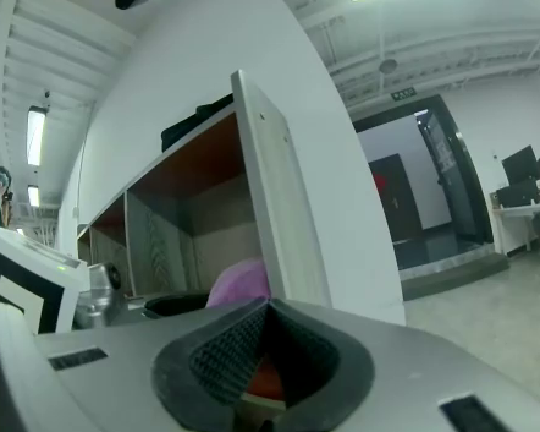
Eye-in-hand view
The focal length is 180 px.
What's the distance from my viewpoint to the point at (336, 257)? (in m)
The depth is 0.24 metres.
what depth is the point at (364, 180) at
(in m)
Maybe 0.23 metres.
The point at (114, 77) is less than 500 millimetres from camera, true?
nope
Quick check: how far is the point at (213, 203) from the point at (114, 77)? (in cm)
roughly 179 centimetres
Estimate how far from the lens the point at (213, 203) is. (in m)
Around 0.35 metres.
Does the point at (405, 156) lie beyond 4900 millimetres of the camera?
nope
